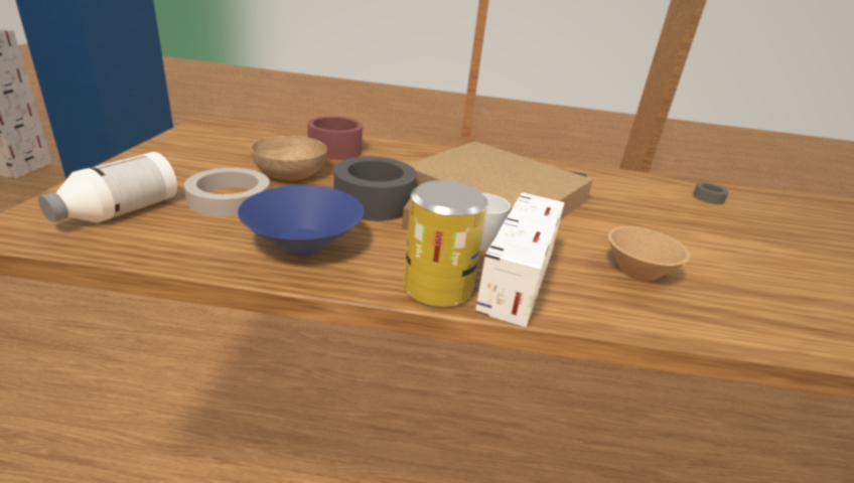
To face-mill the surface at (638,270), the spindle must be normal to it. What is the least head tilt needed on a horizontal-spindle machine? 33 degrees
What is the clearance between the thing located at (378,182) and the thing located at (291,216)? 2.4 cm
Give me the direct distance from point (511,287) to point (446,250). 7.1 cm
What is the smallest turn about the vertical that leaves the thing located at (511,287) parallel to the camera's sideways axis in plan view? 69 degrees
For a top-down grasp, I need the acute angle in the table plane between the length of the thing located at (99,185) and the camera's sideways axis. 59 degrees
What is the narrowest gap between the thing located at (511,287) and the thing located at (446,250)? 1.1 cm
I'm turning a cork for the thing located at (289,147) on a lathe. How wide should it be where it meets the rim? 10.6 cm
